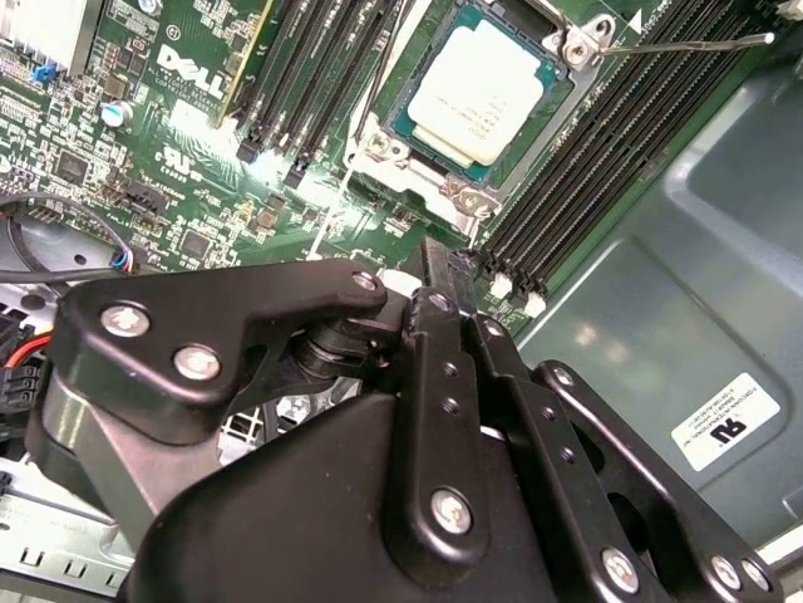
Starting at the thin locking lever in the picture, which direction, right or left, leads horizontally to the cpu?
A. right
B. left
B. left
If the image were flipped so that up becomes down, which side of the thin locking lever would the cpu be on, left or right?
A. left
B. right
A. left
